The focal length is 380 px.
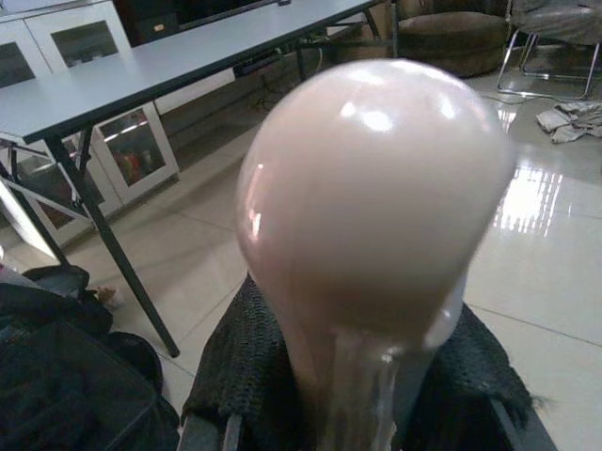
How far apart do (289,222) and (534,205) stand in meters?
1.445

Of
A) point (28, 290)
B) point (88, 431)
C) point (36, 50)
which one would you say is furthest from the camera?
point (36, 50)

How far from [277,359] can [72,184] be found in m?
0.828

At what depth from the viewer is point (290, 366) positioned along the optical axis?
0.061 metres

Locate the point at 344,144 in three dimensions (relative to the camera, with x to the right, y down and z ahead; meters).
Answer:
(0.006, -0.011, 0.055)

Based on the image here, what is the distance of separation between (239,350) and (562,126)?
1.953 m

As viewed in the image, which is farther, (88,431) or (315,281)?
(88,431)

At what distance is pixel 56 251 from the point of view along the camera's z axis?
1.241m

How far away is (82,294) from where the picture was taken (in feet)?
3.485

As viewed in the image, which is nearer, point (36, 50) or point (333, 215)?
point (333, 215)

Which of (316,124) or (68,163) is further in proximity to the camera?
(68,163)

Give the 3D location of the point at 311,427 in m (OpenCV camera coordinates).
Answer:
(0.001, 0.032, 0.061)

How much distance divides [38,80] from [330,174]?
136.2 cm

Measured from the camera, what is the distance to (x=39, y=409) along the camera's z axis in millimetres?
678

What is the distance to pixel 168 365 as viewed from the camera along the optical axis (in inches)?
39.88

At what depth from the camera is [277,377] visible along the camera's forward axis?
60mm

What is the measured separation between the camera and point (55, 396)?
704mm

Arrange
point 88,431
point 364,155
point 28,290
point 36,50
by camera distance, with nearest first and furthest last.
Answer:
point 364,155 < point 88,431 < point 28,290 < point 36,50

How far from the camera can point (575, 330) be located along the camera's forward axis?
909 millimetres

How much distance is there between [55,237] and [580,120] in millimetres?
2155

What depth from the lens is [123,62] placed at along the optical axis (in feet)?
3.566

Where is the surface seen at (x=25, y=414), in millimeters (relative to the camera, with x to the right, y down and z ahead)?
(-477, 325, 659)

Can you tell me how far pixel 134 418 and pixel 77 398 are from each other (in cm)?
11.2
